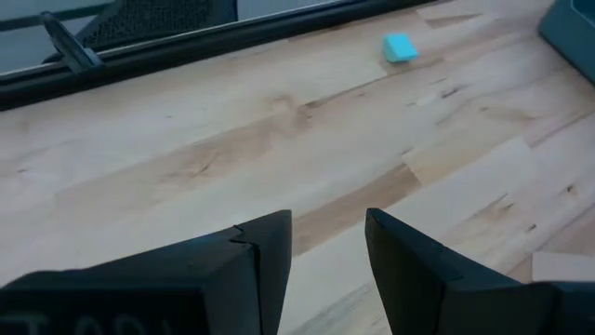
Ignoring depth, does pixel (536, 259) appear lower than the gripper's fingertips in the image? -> Yes.
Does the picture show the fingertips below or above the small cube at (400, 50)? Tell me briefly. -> The fingertips appear below the small cube at (400, 50) in the picture.
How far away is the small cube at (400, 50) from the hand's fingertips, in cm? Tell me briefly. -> The small cube at (400, 50) lies roughly 30.4 centimetres from the fingertips.
